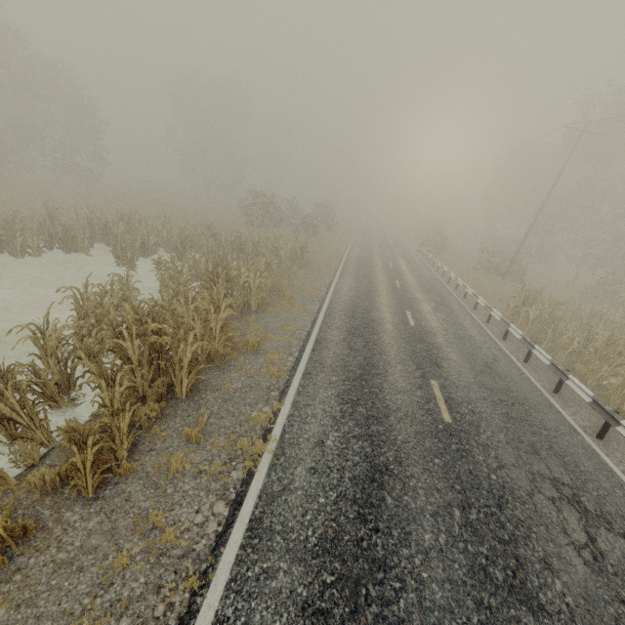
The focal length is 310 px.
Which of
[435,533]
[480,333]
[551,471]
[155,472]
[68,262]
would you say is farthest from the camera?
[68,262]

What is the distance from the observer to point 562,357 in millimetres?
11422

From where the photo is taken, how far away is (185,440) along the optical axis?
5.72 m

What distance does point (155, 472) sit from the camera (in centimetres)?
505

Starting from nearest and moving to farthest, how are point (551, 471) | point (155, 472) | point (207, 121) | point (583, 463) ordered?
1. point (155, 472)
2. point (551, 471)
3. point (583, 463)
4. point (207, 121)

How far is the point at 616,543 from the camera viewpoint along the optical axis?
5.01m

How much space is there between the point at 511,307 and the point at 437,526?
15.0 metres

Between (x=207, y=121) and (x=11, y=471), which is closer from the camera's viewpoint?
(x=11, y=471)

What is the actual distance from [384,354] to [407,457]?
4091 millimetres

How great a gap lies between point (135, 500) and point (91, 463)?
2.81 ft

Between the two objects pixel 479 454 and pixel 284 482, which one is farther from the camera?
pixel 479 454

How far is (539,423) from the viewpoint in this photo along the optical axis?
7.80 metres

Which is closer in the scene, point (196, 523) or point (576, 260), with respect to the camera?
point (196, 523)

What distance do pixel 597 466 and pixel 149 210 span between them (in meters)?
32.8

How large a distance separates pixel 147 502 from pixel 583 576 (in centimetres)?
629

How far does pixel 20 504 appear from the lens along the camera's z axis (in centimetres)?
428

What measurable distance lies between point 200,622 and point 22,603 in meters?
1.93

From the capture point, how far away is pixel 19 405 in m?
5.15

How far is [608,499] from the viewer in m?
5.88

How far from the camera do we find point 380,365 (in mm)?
9047
